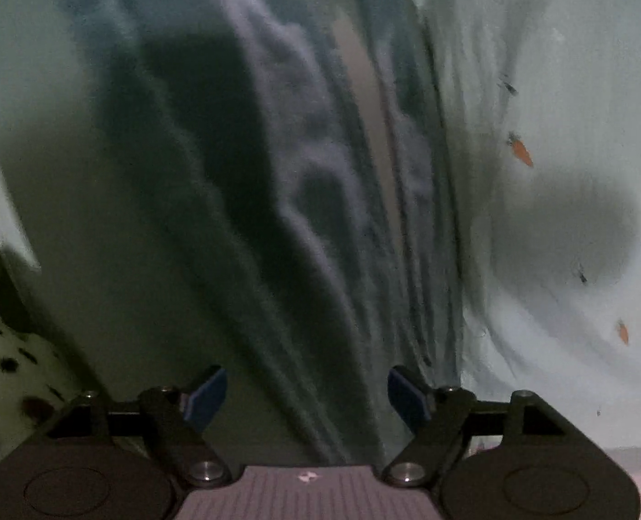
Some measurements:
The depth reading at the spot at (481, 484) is 1.9 inches.
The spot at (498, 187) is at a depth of 24.7 inches.
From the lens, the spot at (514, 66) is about 19.5 inches away.
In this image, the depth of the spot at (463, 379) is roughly 35.3 inches.
